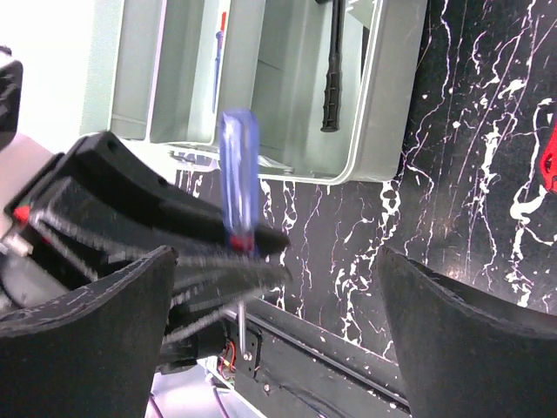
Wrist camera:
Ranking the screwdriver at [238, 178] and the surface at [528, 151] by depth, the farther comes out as the surface at [528, 151].
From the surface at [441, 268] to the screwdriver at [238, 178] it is 261mm.
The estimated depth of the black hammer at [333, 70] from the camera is 433mm.
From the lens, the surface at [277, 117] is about 485mm away.
